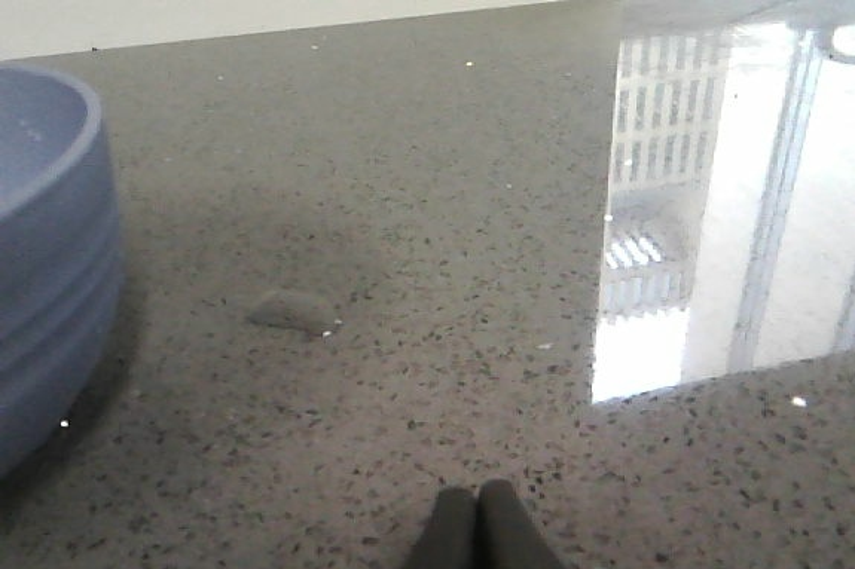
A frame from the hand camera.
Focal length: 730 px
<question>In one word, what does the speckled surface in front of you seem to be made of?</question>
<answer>Stone</answer>
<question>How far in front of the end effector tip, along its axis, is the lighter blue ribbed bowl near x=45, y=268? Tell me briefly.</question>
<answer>Looks like 3 cm.</answer>
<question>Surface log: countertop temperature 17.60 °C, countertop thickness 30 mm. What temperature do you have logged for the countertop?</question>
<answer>The countertop's logged temperature is 17.60 °C.</answer>
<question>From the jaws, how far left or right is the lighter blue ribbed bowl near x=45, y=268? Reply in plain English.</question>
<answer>8 cm to the left to line up with the lighter blue ribbed bowl near x=45, y=268.</answer>
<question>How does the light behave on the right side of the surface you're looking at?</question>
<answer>Bright, glossy window reflection</answer>
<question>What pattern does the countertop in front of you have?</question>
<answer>Dark and light speckles</answer>
